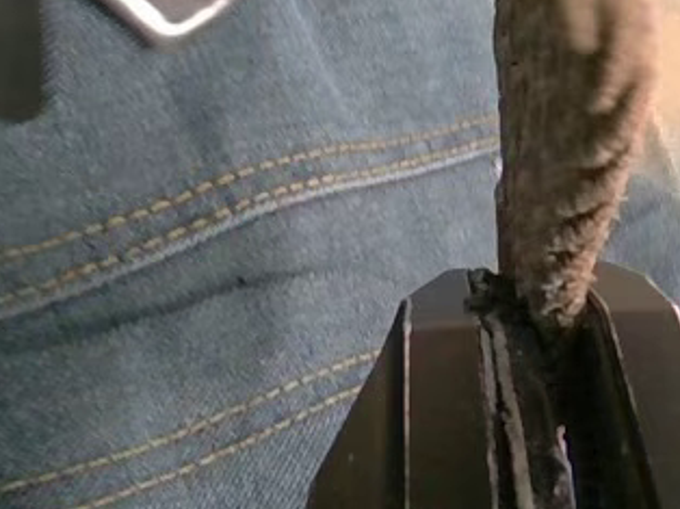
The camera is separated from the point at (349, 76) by 20.8 centimeters.
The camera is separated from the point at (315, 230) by 18.7 centimeters.
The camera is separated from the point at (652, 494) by 5.9 centimeters.
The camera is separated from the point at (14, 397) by 13.7 centimeters.
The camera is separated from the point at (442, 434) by 6.5 centimeters.
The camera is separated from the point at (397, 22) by 22.4 centimeters.
